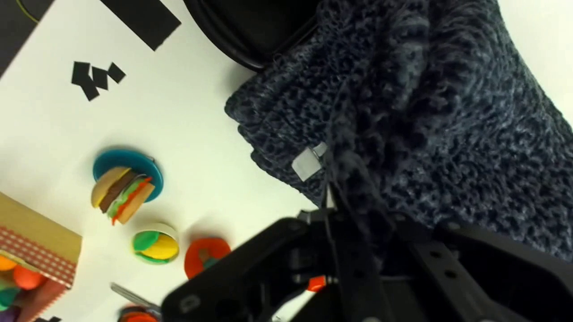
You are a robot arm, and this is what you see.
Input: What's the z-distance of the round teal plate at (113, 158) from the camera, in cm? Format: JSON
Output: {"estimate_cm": 48.6}
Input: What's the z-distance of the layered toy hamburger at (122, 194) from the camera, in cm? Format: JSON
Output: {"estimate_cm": 47.5}
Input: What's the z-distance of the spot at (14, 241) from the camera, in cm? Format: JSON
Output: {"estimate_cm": 48.3}
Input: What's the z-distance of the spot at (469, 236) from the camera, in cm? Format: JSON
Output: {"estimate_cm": 11.1}
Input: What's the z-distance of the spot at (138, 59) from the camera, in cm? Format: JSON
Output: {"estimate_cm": 40.8}
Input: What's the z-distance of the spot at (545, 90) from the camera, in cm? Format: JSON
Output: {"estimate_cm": 47.3}
